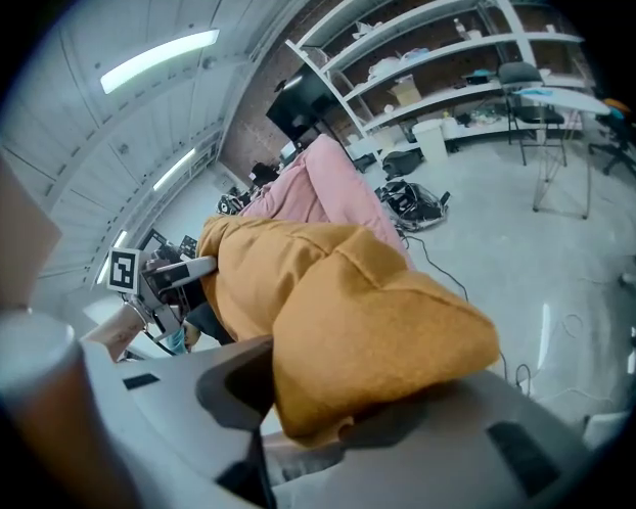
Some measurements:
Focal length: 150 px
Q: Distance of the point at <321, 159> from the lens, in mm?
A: I'd say 415 mm.
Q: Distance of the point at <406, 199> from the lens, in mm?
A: I'd say 1156 mm.
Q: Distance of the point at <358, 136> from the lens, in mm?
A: I'd say 2152 mm.
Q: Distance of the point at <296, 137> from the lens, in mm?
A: I'd say 2244 mm.
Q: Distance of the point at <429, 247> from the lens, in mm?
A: I'd say 873 mm.
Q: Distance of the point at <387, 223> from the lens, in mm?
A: I'd say 315 mm.
